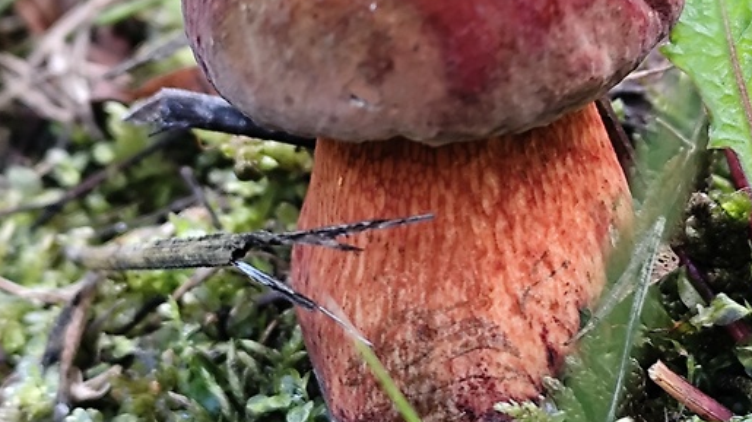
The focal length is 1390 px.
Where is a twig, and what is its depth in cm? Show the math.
Position in the image: (235, 254)
Edge pixels: (72, 257), (431, 216)
Size in pixels = √((431 - 72)² + (257 - 216)²) = 361 px
Actual size ≈ 4.4 cm
Distance from the camera = focal length × actual size / size in pixels = 1390 × 4.4 / 361 = 16.9 cm
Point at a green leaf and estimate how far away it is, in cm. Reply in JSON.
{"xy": [736, 37], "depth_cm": 18.1}
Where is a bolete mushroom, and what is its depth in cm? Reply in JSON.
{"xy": [438, 72], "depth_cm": 14.7}
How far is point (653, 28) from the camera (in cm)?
16.0
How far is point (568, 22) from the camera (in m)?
0.15
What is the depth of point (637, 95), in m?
0.22
